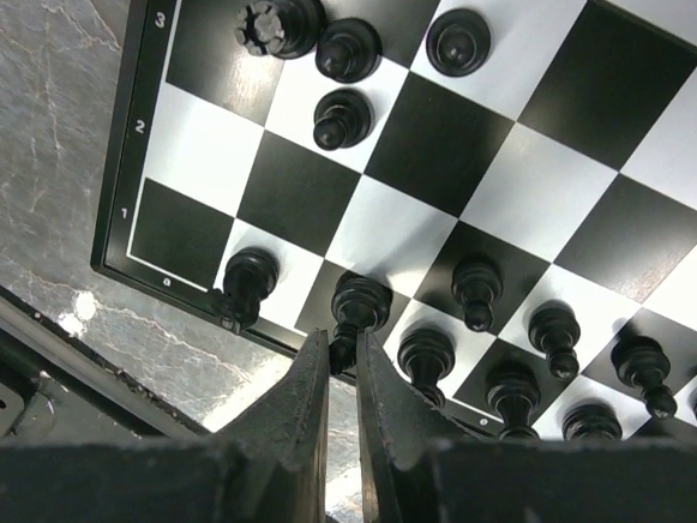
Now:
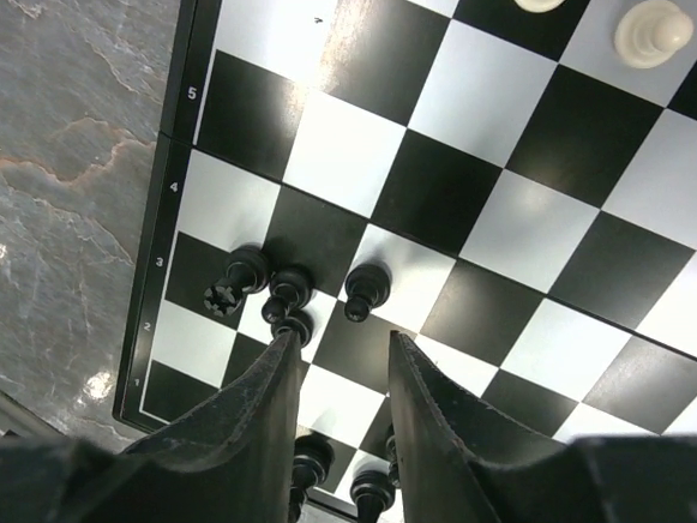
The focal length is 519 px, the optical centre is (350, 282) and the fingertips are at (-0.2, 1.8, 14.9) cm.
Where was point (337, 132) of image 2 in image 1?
out of view
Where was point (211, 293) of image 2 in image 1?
[245, 24]
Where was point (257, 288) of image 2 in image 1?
[300, 47]
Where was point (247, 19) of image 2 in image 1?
out of view
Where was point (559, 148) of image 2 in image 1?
out of view
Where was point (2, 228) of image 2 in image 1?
out of view
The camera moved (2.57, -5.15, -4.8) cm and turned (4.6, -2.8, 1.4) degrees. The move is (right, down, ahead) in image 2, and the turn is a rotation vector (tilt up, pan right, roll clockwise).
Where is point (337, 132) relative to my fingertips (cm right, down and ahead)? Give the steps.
Match in image 1: out of view, so can't triangulate
Estimated depth ≈ 16.1 cm
Right of the camera = (x − centre x) × depth ÷ focal length = (337 − 350) × 16.1 ÷ 519 = -0.4 cm
Down from the camera = (y − centre y) × depth ÷ focal length = (132 − 282) × 16.1 ÷ 519 = -4.7 cm
From the fingertips = (right, down, depth) − fingertips = (-0.4, -4.7, 16.1) − (-0.2, 1.8, 14.9) = (-0.2, -6.5, 1.2) cm
Would the fingertips close on that exact spot? no
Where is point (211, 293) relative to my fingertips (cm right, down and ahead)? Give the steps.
Match in image 1: (245, 24)
Lens distortion: small
Corrected for the turn = (245, 24) rotated by (-4.6, 2.8, -1.4) degrees = (269, 78)
Shift in y = 78 − 293 = -215 px
Pixels from centre = 78 − 282 = -204 px
Depth = (focal length × move down − pixels from centre × move ahead) ÷ shift = (519 × (-5.15) − (-204) × (-4.8)) ÷ (-215) = (-2672.85 − 979.2) ÷ (-215) = -3652.05 ÷ (-215) = 17.0 cm
Right of the camera = (x − centre x) × depth ÷ focal length = (211 − 350) × 17.0 ÷ 519 = -4.6 cm
Down from the camera = (y − centre y) × depth ÷ focal length = (293 − 282) × 17.0 ÷ 519 = 0.4 cm
From the fingertips = (right, down, depth) − fingertips = (-4.6, 0.4, 17.0) − (-0.2, 1.8, 14.9) = (-4.4, -1.4, 2.1) cm
Would the fingertips close on that exact spot? no
